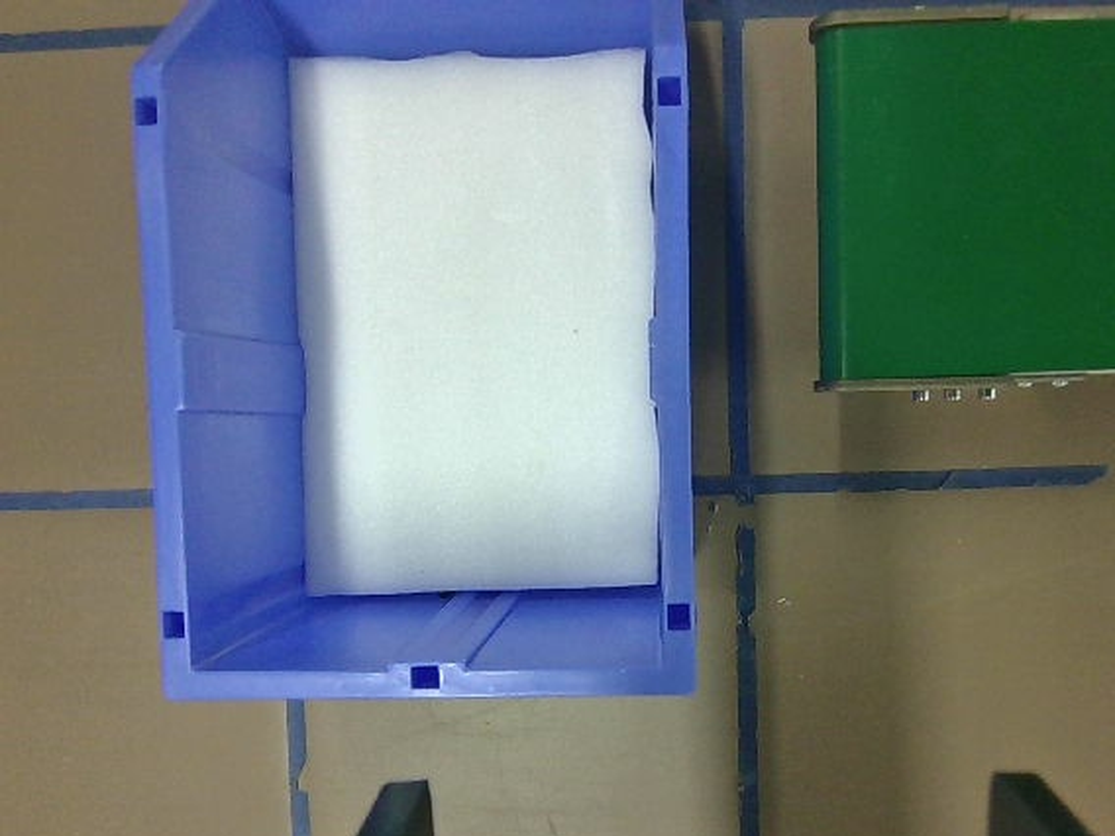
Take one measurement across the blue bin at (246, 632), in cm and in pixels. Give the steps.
Actual size ~ 19.9 cm
Edge pixels: (147, 351), (687, 343)
Size in pixels = sqrt((687 - 147)**2 + (351 - 343)**2) = 540 px
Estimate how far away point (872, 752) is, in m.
0.47
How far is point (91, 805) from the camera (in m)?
0.49
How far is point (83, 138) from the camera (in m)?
0.47
